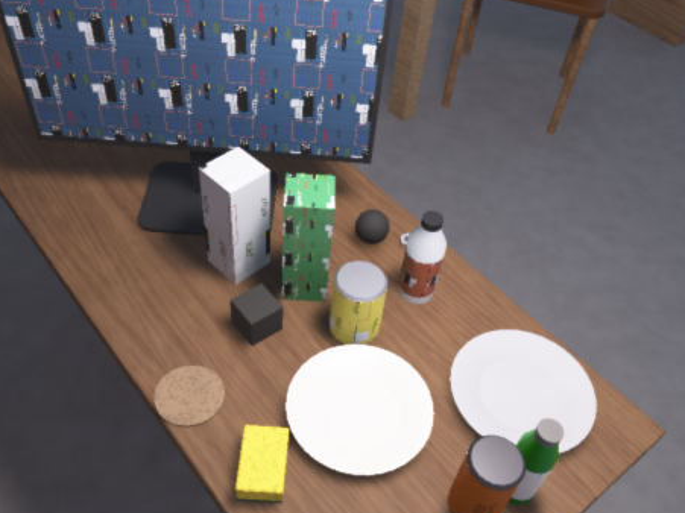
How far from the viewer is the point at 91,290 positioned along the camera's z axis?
1.033m

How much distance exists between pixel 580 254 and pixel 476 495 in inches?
55.63

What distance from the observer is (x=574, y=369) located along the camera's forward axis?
3.231 ft

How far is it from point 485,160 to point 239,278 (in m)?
1.442

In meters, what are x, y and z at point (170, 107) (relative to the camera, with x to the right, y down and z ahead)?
(-0.257, -0.224, 1.038)

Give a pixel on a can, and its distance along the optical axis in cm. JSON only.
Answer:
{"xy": [357, 302], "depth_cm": 92.4}

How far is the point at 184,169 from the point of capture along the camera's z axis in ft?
3.996

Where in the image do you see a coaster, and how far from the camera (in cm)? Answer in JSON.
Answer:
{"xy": [189, 396], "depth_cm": 92.0}

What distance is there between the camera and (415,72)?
2282mm

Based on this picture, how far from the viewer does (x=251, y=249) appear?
103.7cm

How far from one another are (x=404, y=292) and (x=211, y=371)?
0.314 meters

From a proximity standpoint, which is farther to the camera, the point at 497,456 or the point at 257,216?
the point at 257,216

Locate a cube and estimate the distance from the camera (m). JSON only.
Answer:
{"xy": [257, 314], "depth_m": 0.959}

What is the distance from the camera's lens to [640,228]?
213.7 cm

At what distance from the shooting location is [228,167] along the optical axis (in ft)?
3.132

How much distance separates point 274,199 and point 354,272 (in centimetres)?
29.3

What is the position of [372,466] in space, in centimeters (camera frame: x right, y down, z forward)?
(3.8, 26.4, 86.0)

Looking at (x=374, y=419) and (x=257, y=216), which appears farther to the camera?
(x=257, y=216)

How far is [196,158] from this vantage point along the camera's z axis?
1.123m

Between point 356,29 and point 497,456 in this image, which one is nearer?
point 497,456
